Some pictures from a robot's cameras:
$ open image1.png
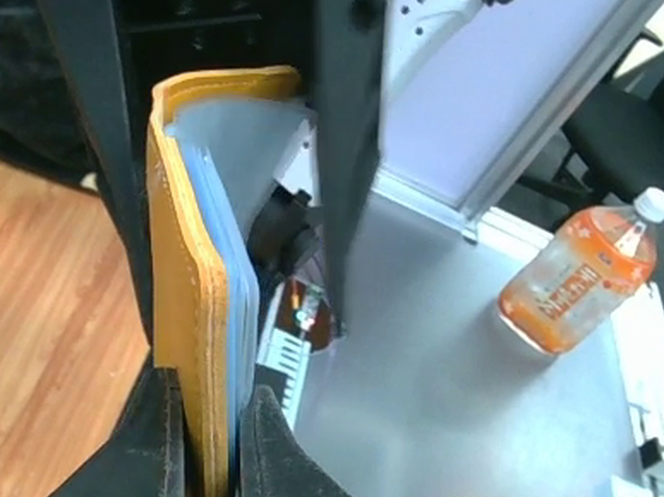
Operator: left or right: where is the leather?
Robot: Left.
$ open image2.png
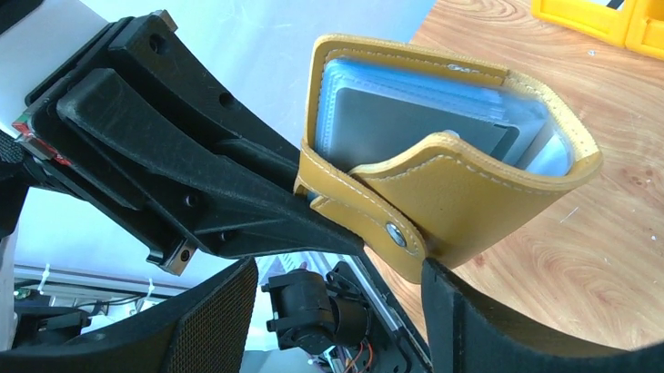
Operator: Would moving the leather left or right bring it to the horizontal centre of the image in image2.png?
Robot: Left.
